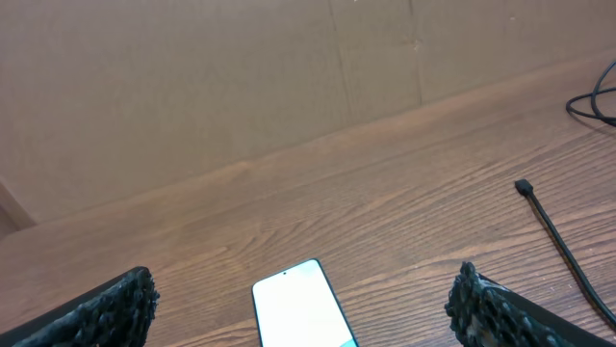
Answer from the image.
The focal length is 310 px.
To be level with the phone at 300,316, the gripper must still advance 124 millimeters.
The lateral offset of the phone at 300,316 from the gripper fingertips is 6 millimeters to the left.
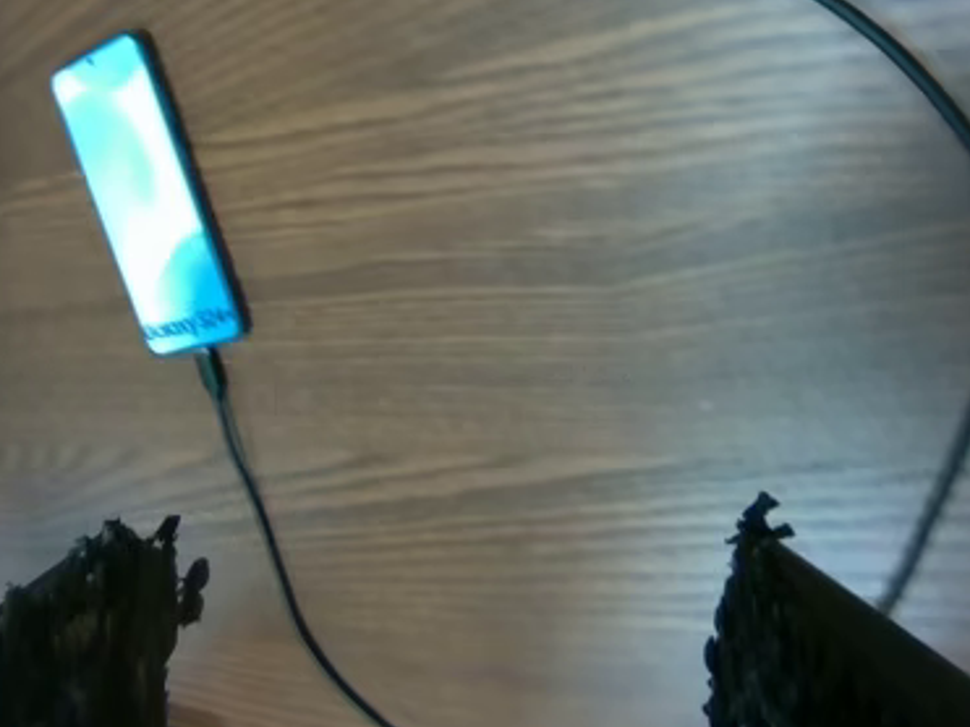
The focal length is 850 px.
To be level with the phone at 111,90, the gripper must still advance 344 millimeters.
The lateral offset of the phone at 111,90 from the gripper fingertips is 173 millimeters to the left.
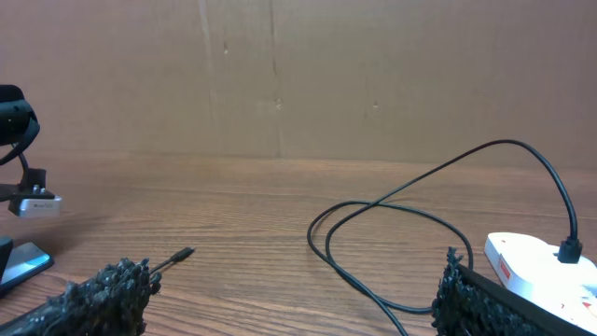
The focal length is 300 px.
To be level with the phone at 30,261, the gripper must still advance 217 millimeters.
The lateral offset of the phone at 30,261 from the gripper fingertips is 333 millimeters to the left.
